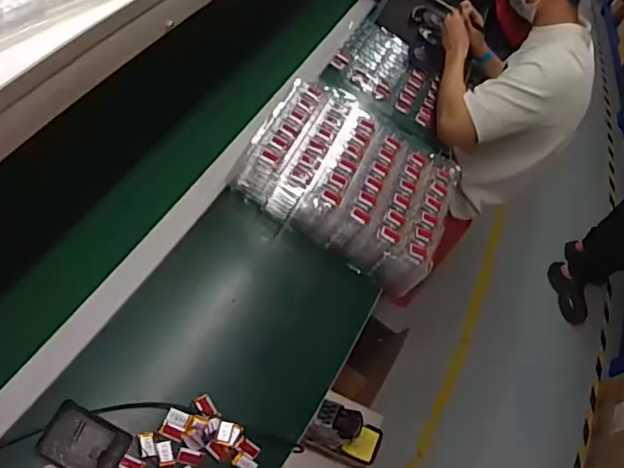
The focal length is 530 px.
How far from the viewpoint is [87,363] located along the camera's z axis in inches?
23.68

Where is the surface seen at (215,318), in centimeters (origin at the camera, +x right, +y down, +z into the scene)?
(-12.9, 11.6, 71.5)

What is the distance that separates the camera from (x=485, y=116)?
1.031 metres

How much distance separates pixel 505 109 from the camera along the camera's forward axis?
103.4cm

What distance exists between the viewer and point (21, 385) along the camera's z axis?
0.557 m

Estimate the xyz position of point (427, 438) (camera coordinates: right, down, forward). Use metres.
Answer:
(0.401, 0.657, 1.610)

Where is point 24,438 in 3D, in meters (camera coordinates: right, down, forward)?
(-0.318, 0.255, 0.528)

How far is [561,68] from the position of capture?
1.024m

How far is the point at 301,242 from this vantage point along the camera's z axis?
85.3 cm

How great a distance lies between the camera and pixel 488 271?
220.0cm

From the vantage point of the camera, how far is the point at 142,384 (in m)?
0.619

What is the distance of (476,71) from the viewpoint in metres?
1.434

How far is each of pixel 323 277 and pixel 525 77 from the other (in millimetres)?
632
